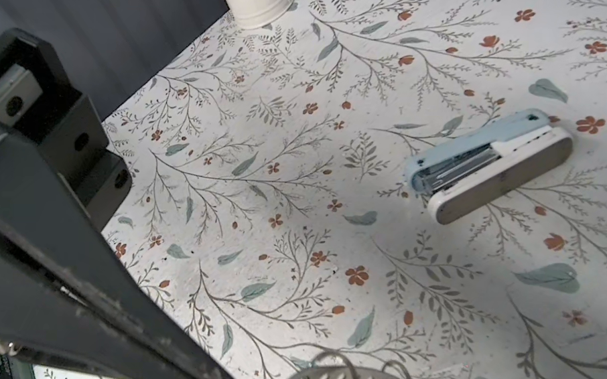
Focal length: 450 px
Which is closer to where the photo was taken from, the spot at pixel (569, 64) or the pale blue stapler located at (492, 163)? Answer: The pale blue stapler located at (492, 163)
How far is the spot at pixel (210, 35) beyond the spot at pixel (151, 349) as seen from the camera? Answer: About 56.5cm
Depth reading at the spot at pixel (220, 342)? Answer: About 35.9cm
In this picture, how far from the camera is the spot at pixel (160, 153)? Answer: About 53.5cm
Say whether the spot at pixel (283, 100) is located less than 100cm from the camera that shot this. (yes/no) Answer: Yes
